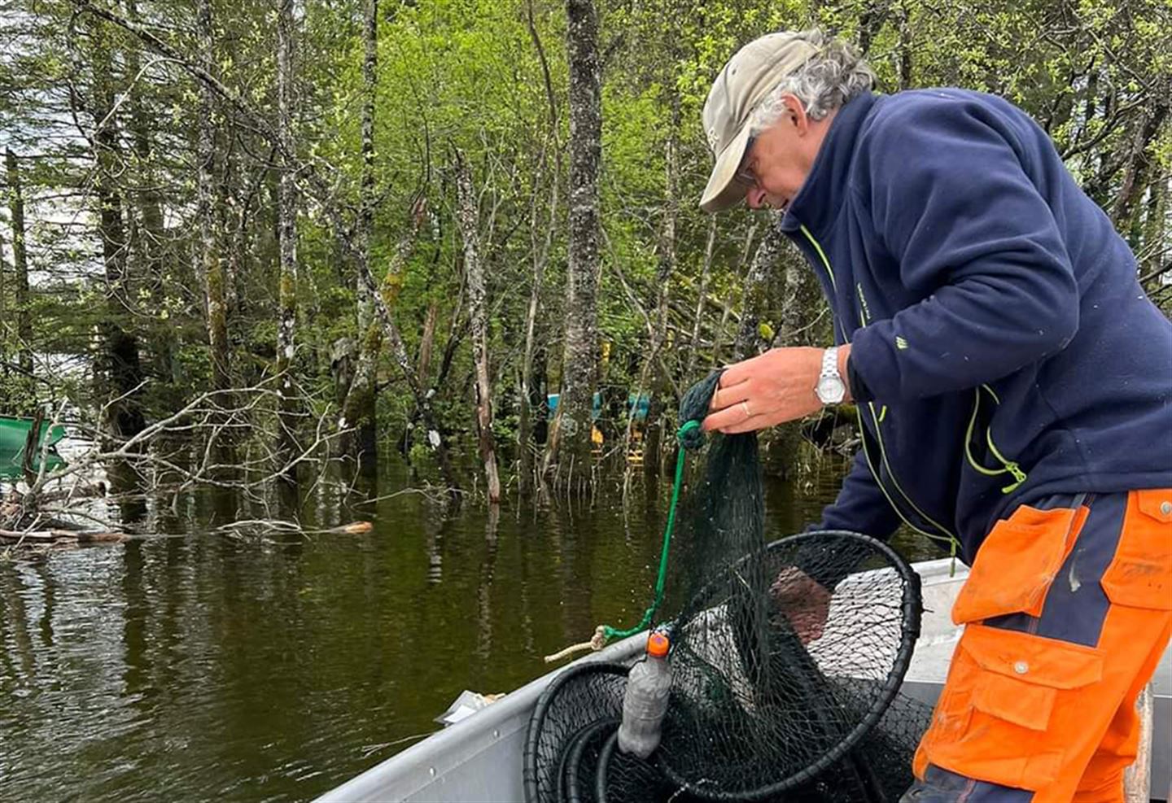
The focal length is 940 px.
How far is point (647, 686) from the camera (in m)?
2.570
